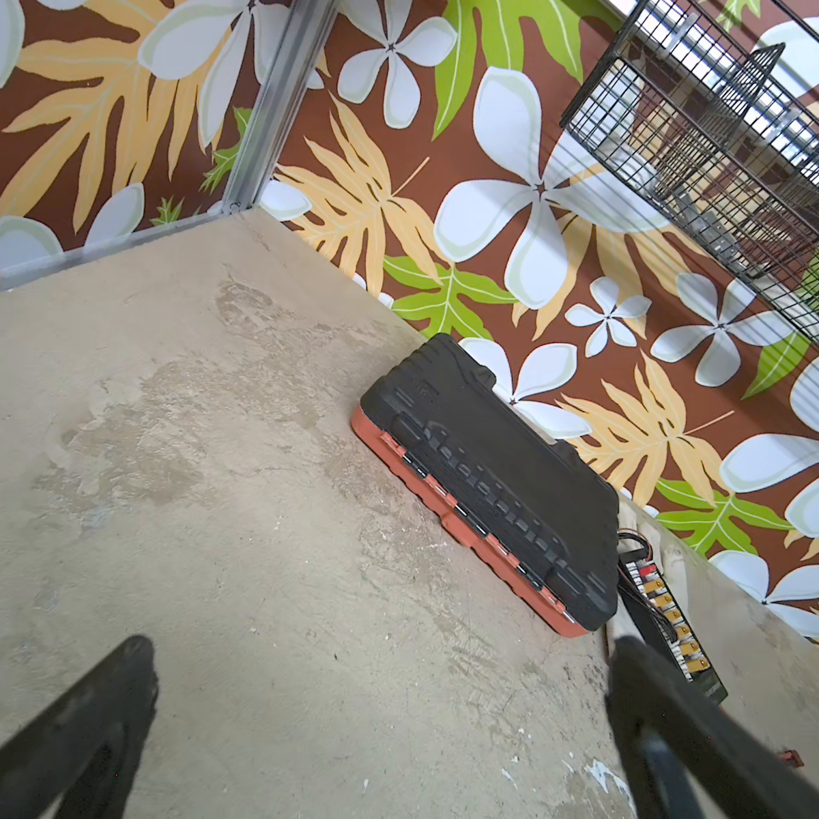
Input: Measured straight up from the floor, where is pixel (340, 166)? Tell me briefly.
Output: It's 9 centimetres up.
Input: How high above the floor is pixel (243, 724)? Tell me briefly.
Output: Its height is 0 centimetres.
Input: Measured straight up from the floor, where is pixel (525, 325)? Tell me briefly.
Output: Its height is 8 centimetres.
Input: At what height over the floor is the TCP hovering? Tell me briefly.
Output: The drop is 18 centimetres.
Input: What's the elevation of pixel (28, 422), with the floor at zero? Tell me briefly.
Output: Its height is 0 centimetres.
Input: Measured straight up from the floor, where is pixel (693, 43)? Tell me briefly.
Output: It's 38 centimetres up.
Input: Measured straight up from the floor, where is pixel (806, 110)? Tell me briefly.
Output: Its height is 40 centimetres.
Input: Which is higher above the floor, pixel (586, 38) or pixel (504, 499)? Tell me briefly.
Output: Pixel (586, 38) is higher.
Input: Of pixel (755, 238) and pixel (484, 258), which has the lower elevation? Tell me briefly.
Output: Pixel (484, 258) is lower.
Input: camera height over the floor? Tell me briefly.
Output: The camera is at 26 centimetres.
